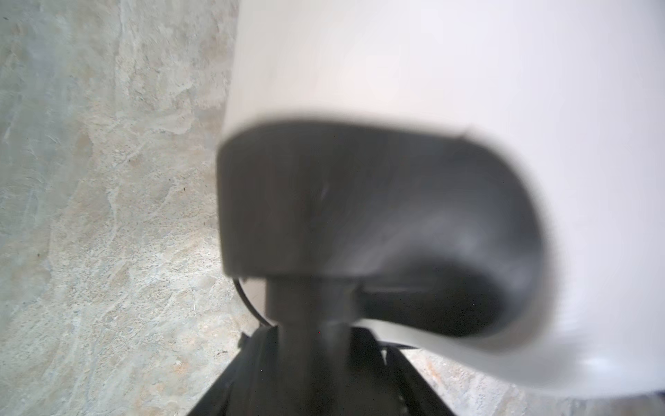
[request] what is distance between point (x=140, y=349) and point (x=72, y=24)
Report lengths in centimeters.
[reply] 30.5
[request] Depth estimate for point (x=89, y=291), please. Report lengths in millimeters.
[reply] 208
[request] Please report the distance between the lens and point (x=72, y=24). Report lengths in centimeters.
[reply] 23.2
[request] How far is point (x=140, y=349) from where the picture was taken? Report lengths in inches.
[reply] 8.4
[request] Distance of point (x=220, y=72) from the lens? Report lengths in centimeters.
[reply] 26.2
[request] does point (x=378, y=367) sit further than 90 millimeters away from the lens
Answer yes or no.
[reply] no
